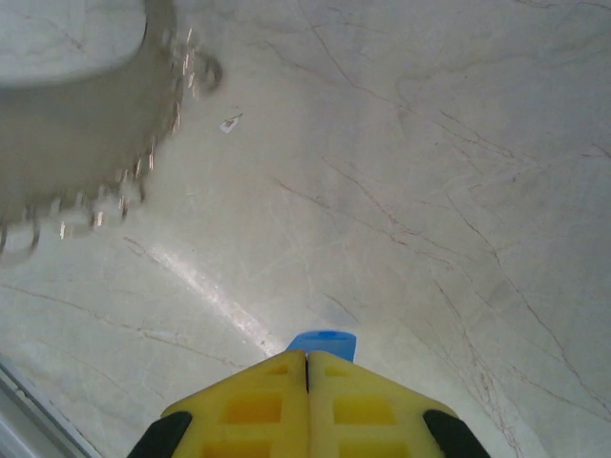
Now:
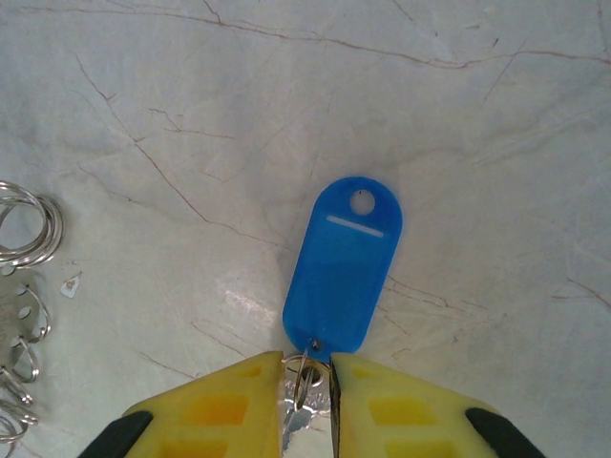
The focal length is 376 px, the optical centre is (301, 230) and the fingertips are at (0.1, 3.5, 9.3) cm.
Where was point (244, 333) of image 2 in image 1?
[363, 167]
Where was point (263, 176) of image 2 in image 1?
[402, 59]
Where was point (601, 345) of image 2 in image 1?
[607, 190]
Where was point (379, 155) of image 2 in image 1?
[482, 55]
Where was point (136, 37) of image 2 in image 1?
out of view
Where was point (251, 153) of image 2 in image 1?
[396, 43]
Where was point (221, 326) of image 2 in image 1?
[345, 161]
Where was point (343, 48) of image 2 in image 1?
out of view
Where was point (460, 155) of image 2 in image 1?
[535, 60]
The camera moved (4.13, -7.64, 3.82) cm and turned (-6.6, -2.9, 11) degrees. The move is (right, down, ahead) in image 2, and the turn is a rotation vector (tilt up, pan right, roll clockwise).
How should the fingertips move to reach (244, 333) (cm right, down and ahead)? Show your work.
In image 1: (363, 167)
Lens distortion: small
Corrected for the turn = (363, 167) rotated by (6.6, 2.9, -11) degrees = (367, 108)
Parallax in y = 108 − 333 = -225 px
Pixels from centre = 108 − 230 = -122 px
Depth = (focal length × move down − pixels from centre × move ahead) / parallax = (376 × (-7.64) − (-122) × 3.82) / (-225) = (-2872.64 − (-466.04)) / (-225) = -2406.6 / (-225) = 10.7 cm
Right of the camera = (x − centre x) × depth / focal length = (244 − 301) × 10.7 / 376 = -1.6 cm
Down from the camera = (y − centre y) × depth / focal length = (333 − 230) × 10.7 / 376 = 2.9 cm
From the fingertips = (right, down, depth) − fingertips = (-1.6, 2.9, 10.7) − (0.1, 3.5, 9.3) = (-1.7, -0.6, 1.4) cm
Is that point where the fingertips would close? no
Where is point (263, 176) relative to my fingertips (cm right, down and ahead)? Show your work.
In image 1: (402, 59)
Lens distortion: small
Corrected for the turn = (402, 59) rotated by (6.6, 2.9, -11) degrees = (388, -19)
Parallax in y = -19 − 176 = -195 px
Pixels from centre = -19 − 230 = -249 px
Depth = (focal length × move down − pixels from centre × move ahead) / parallax = (376 × (-7.64) − (-249) × 3.82) / (-195) = (-2872.64 − (-951.18)) / (-195) = -1921.46 / (-195) = 9.9 cm
Right of the camera = (x − centre x) × depth / focal length = (263 − 301) × 9.9 / 376 = -1.0 cm
Down from the camera = (y − centre y) × depth / focal length = (176 − 230) × 9.9 / 376 = -1.4 cm
From the fingertips = (right, down, depth) − fingertips = (-1.0, -1.4, 9.9) − (0.1, 3.5, 9.3) = (-1.1, -4.9, 0.6) cm
Is that point where the fingertips would close? no
